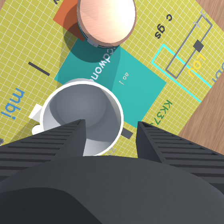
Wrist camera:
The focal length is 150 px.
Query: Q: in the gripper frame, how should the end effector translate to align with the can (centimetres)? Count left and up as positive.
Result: 0.9, 8.0
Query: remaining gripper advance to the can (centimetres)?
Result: 15.5
